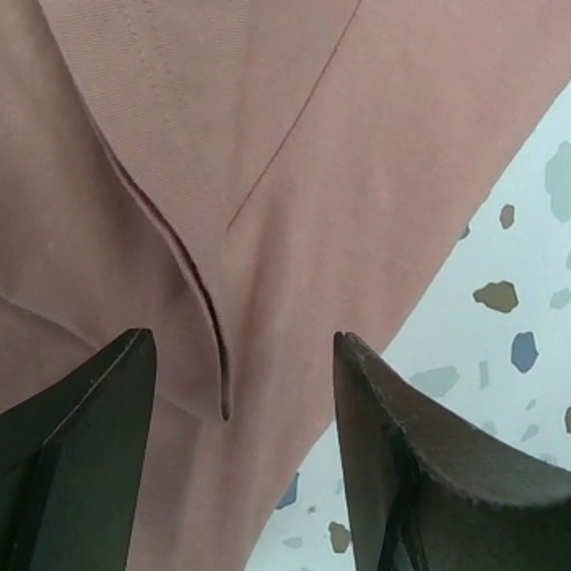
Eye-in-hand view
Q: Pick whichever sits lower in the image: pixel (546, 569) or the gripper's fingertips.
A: pixel (546, 569)
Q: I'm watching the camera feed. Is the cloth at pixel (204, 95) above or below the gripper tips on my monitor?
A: above
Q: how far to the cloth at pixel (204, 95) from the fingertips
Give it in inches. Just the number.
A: 2.7
